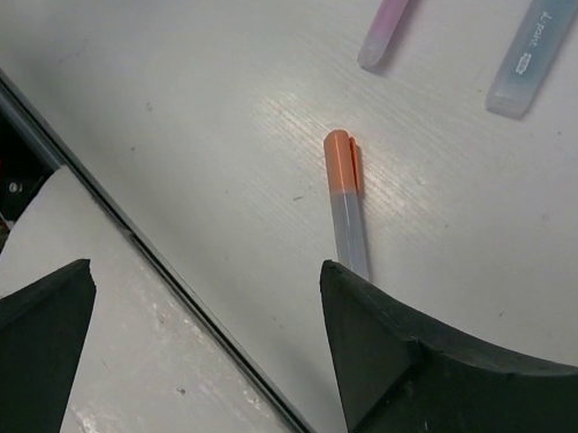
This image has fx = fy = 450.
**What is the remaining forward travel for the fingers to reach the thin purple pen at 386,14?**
About 21.9 cm.

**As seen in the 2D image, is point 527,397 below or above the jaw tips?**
Below.

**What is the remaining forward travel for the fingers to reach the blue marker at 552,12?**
About 17.9 cm.

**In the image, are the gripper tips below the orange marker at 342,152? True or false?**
True.

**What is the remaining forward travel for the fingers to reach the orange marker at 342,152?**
About 14.5 cm.

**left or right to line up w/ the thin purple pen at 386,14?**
Right.

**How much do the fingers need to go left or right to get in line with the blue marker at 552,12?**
Right 19.8 cm.

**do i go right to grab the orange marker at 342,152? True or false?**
True.

